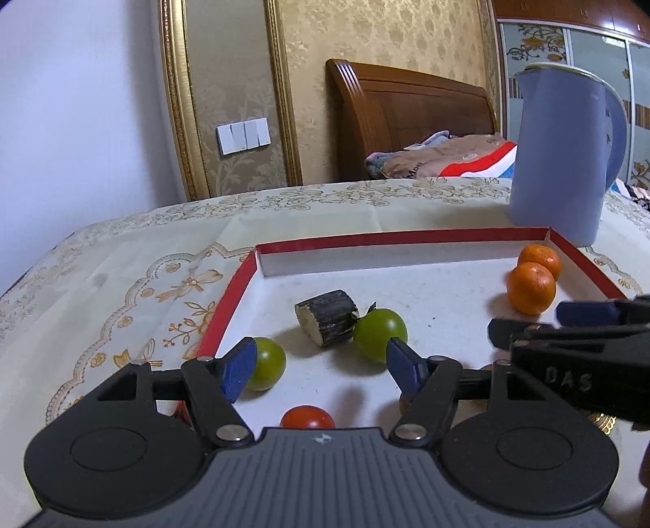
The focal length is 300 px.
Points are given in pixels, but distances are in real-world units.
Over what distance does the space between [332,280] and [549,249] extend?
213 millimetres

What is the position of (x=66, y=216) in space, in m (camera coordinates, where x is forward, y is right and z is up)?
(0.618, -0.719, 0.150)

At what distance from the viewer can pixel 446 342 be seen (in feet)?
0.661

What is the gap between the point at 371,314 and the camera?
0.190 metres

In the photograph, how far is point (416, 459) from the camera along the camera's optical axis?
5.1 centimetres

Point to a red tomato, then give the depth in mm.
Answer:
[308, 417], 139 mm

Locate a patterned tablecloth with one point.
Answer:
[122, 284]

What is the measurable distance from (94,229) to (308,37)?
0.995 m

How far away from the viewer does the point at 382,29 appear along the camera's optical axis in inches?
44.90

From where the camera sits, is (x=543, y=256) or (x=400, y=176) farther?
(x=400, y=176)

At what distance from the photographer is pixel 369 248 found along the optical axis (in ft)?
0.935

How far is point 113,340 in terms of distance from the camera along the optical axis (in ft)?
0.769

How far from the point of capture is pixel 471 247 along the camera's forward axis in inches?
11.02

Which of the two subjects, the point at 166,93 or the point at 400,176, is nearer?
the point at 166,93

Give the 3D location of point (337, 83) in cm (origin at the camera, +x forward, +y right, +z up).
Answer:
(102.8, 5.8, 72.9)

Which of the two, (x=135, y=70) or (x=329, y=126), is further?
(x=329, y=126)

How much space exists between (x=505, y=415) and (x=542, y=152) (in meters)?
0.376

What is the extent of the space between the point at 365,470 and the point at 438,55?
2166 millimetres

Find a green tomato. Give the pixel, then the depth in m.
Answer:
[380, 335], 0.179 m

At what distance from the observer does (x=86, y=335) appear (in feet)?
0.786

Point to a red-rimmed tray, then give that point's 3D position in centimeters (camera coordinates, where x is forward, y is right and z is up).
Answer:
(234,293), at (23.4, -7.0, -1.8)
